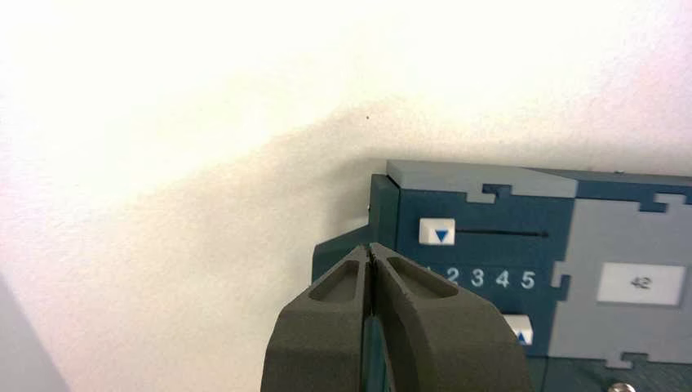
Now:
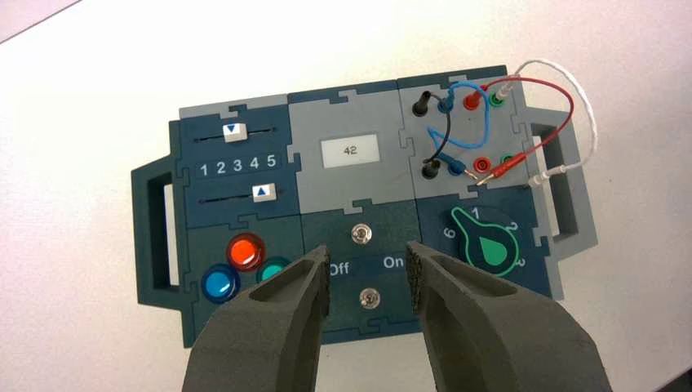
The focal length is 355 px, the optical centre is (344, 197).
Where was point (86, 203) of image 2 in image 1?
[189, 220]
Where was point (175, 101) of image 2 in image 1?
[331, 95]
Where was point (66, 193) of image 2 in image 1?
[161, 201]
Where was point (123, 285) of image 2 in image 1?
[236, 330]
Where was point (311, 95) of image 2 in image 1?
[613, 191]
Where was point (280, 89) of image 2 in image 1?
[490, 109]
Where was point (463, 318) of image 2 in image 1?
on the gripper
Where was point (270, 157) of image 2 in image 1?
[527, 274]
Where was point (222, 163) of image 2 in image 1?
[455, 271]
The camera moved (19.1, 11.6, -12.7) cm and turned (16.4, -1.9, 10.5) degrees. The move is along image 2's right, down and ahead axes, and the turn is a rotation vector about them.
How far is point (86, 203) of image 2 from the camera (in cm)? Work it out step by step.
Match in image 1: (189, 220)
Lens distortion: small
With the camera's turn undone = (189, 220) rotated by (-16.4, 1.9, -10.5) degrees = (209, 355)
Shift in y = 355 − 203 = 152 px
Pixels from centre = 355 − 197 = 158 px
Depth = (focal length × move down − pixels from centre × move ahead) ÷ shift = (355 × 11.6 − 158 × (-12.7)) ÷ 152 = (4118 − (-2006.6)) ÷ 152 = 6124.6 ÷ 152 = 40.3 cm
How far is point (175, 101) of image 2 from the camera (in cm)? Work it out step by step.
Match in image 1: (331, 95)
Lens distortion: small
With the camera's turn undone = (331, 95) rotated by (-16.4, 1.9, -10.5) degrees = (335, 202)
Shift in x = 335 − 175 = 160 px
Pixels from centre = 335 − 344 = -9 px
Depth = (focal length × move right − pixels from centre × move ahead) ÷ shift = (355 × 19.1 − (-9) × (-12.7)) ÷ 160 = (6780.5 − 114.3) ÷ 160 = 6666.2 ÷ 160 = 41.7 cm
